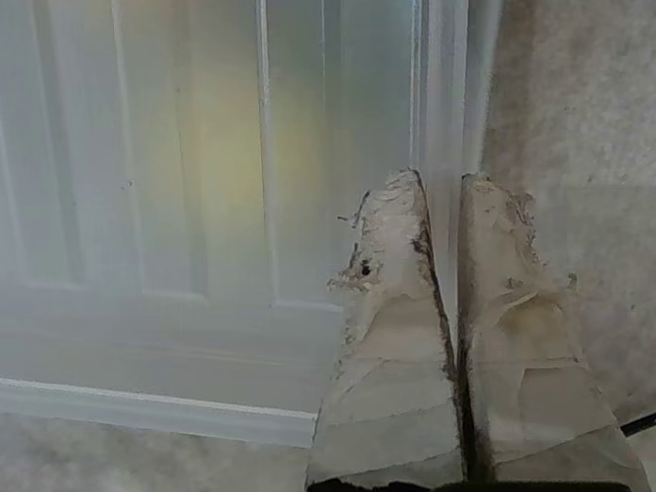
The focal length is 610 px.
What distance is the ribbed lid at (94, 124) from the camera at? [centimeters]
Answer: 23.7 centimeters
Does the surface at (163, 334) appear closer to the camera than the surface at (104, 36) in this picture? Return a boolean.
Answer: false
the camera and the surface at (77, 124) less than 10 centimeters apart? Return a boolean.
Answer: false
Can you tell how far the surface at (528, 54) is from the camera? [centimeters]
Answer: 22.2 centimeters
Please report the distance between the lens and the surface at (496, 132). [centimeters]
Answer: 23.7 centimeters
